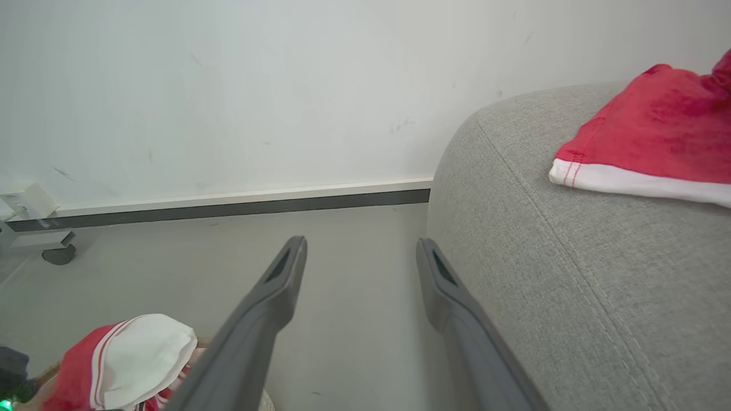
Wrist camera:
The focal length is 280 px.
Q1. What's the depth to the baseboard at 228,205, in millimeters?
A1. roughly 713 mm

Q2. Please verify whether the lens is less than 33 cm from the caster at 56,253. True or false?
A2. false

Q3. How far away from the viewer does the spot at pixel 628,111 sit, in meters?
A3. roughly 0.187 m

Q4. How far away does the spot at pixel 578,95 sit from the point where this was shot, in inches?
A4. roughly 10.2 in

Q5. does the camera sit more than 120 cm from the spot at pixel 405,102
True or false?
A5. false

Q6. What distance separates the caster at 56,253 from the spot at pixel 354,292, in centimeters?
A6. roughly 75.1 cm

